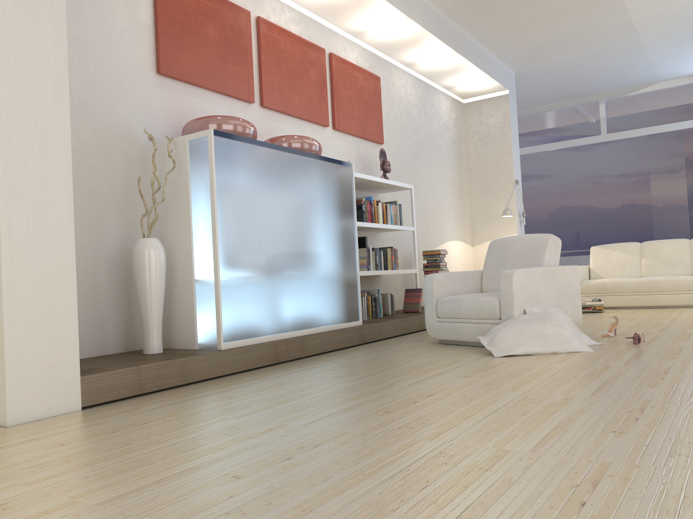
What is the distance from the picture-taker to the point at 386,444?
80.1 inches

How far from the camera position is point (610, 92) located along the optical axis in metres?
10.5

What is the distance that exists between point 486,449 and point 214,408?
136 cm

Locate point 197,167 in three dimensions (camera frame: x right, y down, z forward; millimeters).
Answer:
(-954, -589, 3856)

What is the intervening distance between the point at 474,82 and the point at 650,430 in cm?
718

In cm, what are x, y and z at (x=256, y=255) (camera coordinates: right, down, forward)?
(-61, -3, 406)

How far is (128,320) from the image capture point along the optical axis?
13.1 ft

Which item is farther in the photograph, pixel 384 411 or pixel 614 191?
pixel 614 191

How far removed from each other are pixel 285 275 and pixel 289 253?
0.17 m

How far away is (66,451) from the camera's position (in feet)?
7.08

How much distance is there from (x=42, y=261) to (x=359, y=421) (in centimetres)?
164

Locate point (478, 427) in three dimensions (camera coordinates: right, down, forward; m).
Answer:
(0.48, 0.61, 2.19)

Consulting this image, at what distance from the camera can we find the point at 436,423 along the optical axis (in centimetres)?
228

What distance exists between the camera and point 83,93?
12.5 feet

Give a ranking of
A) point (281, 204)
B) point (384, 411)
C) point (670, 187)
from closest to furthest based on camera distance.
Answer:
1. point (384, 411)
2. point (281, 204)
3. point (670, 187)

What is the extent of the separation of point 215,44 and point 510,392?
3.56 meters

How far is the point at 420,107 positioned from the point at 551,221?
29.1ft

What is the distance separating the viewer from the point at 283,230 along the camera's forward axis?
4327 mm

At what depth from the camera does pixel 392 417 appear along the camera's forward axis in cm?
241

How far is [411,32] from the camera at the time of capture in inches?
259

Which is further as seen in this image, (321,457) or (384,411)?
(384,411)

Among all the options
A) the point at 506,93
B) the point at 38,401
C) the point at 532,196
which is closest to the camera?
the point at 38,401

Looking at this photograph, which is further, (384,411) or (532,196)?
(532,196)
